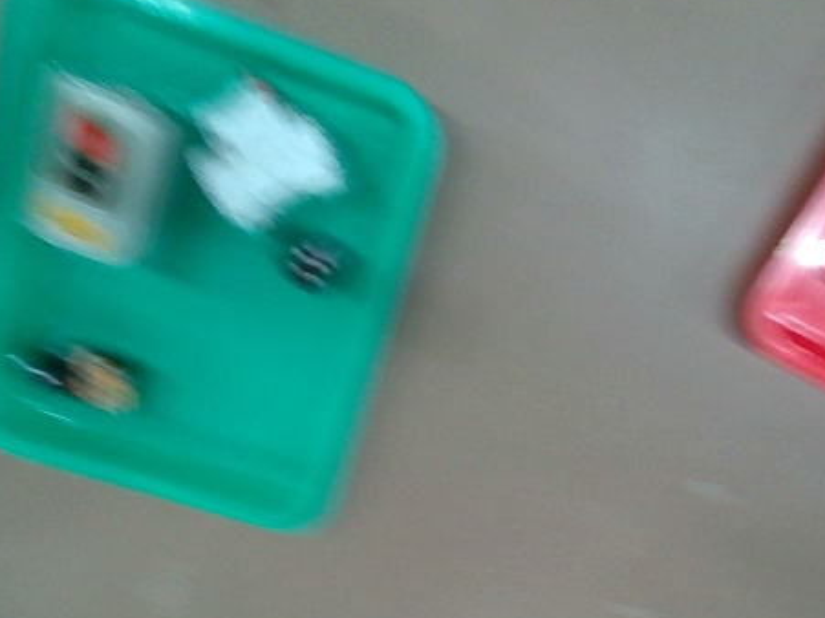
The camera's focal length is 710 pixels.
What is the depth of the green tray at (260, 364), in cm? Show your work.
True span ≈ 33.5 cm
Edge pixels: (99, 478), (241, 20)
Span in the image = √((241 - 99)² + (478 - 20)²) = 480 px
Depth = focal length × true span / span in the image = 710 × 33.5 / 480 = 49.6 cm
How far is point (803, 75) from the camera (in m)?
0.457
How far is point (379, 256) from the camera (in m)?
0.469
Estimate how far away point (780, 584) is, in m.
0.595
